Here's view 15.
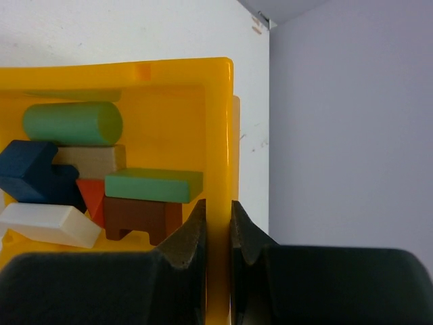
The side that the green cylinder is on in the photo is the left.
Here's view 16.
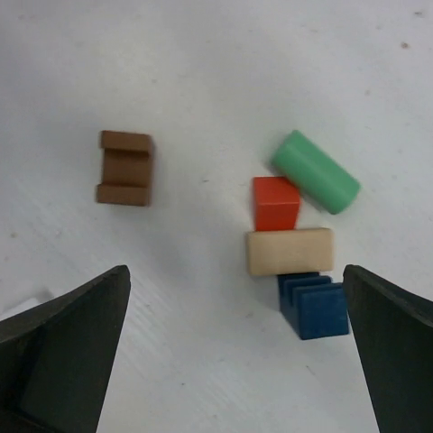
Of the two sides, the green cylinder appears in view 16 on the right.
